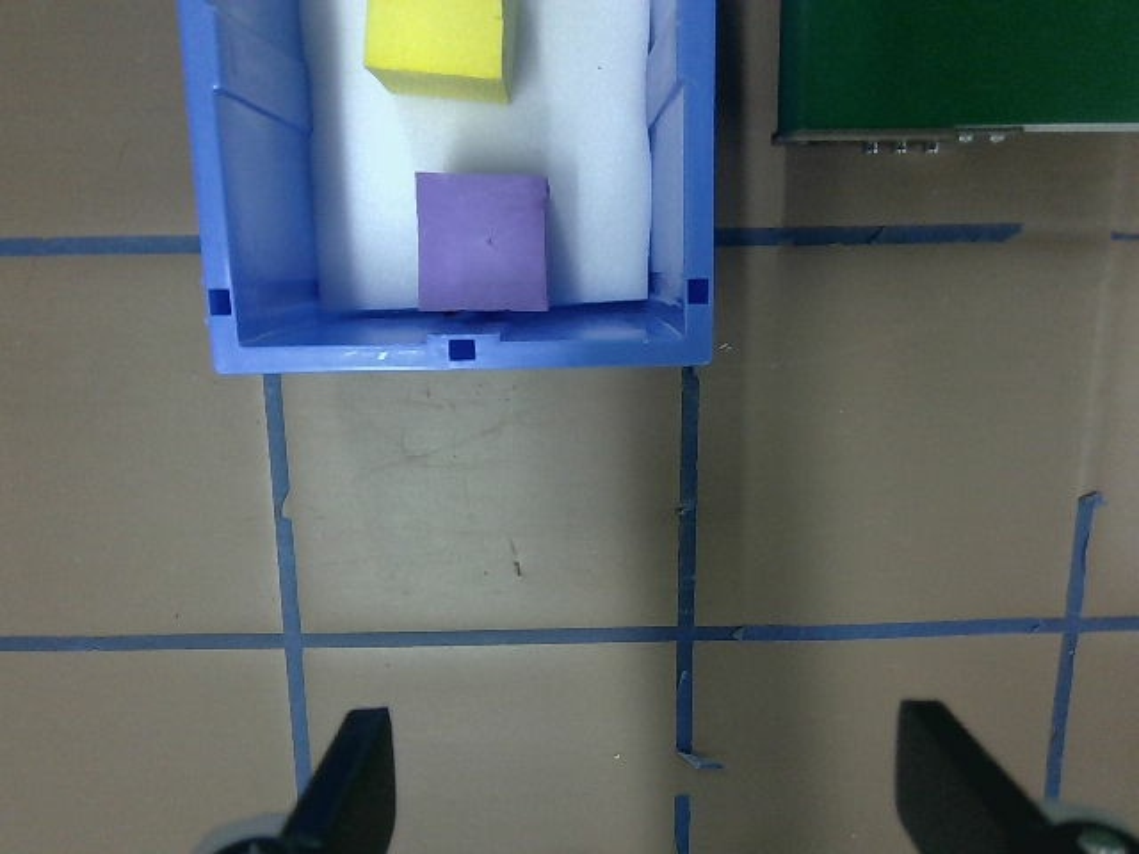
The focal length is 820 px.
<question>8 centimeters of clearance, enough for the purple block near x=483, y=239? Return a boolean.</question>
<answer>true</answer>
